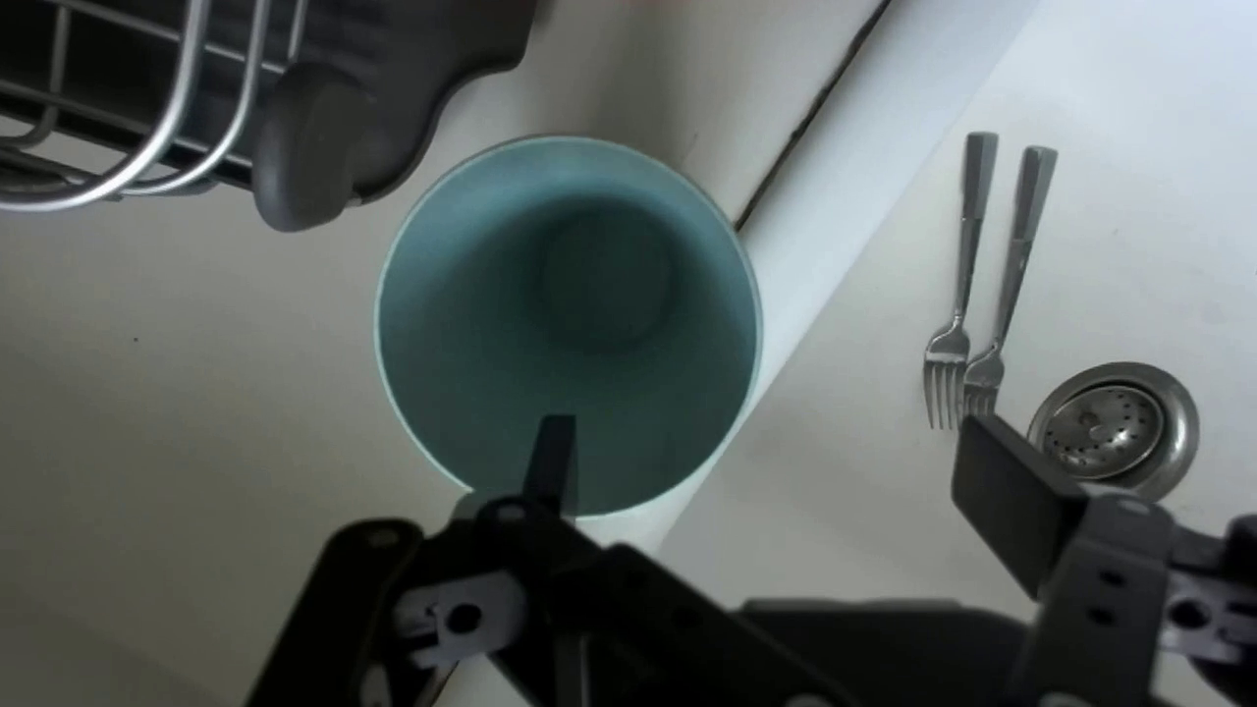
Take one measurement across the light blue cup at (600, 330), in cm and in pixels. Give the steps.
True span ≈ 8.7 cm
Opposite edges: (381, 278), (756, 368)
Span in pixels = √((756 − 381)² + (368 − 278)²) = 386 px
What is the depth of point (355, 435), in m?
0.31
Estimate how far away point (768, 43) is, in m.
0.27
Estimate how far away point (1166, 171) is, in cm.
44.0
